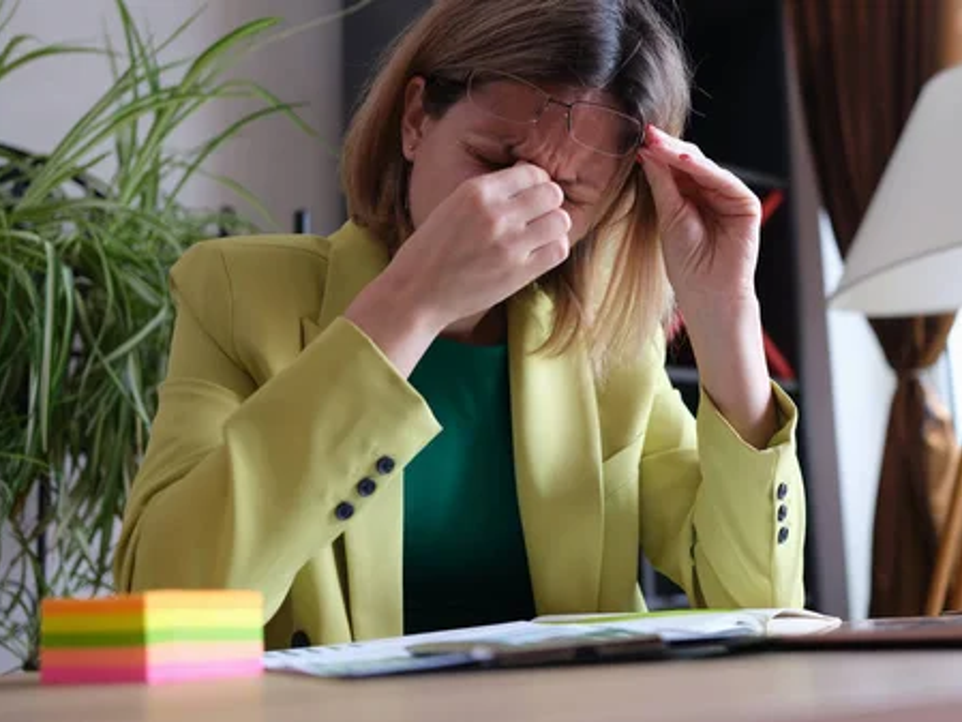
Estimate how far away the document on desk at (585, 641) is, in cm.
55.0
